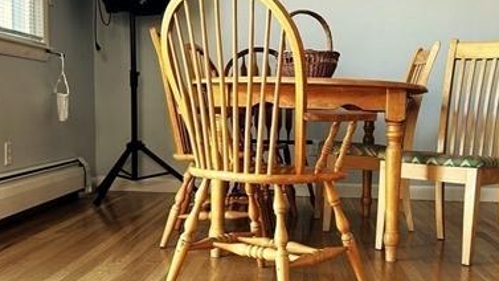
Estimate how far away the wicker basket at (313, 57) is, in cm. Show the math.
Edge pixels: (311, 10), (311, 78)
Real span ≈ 28.1 cm
Span in the image = 78 - 10 = 68 px
Focal length ≈ 650 px
Depth = focal length × real span / span in the image = 650 × 28.1 / 68 = 268.6 cm
